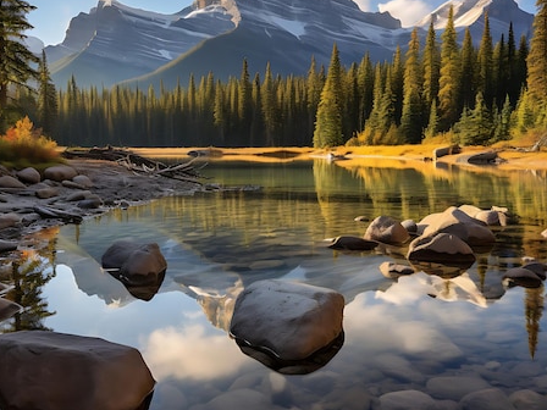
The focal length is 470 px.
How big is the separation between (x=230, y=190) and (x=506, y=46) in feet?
219

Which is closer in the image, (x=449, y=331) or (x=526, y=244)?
(x=449, y=331)

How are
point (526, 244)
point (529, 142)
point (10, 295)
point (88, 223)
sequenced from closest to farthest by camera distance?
point (10, 295)
point (526, 244)
point (88, 223)
point (529, 142)

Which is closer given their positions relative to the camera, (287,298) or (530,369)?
(530,369)

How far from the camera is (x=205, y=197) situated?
17.8m

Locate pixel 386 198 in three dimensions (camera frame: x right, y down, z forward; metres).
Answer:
(4.08, -0.25, 17.03)

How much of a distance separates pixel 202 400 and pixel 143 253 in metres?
3.99

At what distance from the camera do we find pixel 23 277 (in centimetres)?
660

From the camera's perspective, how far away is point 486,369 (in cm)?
388

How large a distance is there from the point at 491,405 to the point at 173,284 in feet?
14.2

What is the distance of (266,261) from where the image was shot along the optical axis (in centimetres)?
788

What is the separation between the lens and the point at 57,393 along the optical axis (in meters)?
3.19

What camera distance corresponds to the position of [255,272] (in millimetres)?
7156

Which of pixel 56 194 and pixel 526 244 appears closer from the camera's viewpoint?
pixel 526 244

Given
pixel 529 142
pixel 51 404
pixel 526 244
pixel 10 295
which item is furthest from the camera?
pixel 529 142

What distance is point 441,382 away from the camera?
12.0 ft

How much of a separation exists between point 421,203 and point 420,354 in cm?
1198

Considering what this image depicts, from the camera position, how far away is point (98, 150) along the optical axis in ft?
85.8

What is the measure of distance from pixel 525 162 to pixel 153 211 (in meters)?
32.3

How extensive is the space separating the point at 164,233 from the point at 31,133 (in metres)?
14.9

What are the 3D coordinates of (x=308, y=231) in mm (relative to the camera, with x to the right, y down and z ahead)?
(789, 595, 10697)

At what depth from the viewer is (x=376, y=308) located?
543 cm

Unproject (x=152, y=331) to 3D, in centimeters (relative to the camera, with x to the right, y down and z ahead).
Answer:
(-124, 129, 481)
